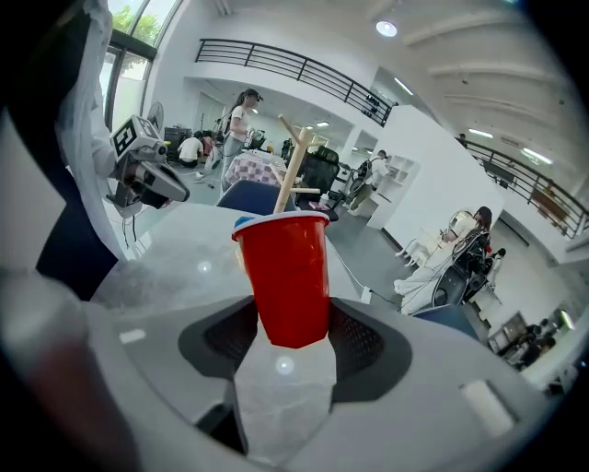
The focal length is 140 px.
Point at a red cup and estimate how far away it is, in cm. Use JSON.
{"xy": [287, 310], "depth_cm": 8.0}
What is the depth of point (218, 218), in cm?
47.3
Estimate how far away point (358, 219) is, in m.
3.37
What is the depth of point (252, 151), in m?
1.73
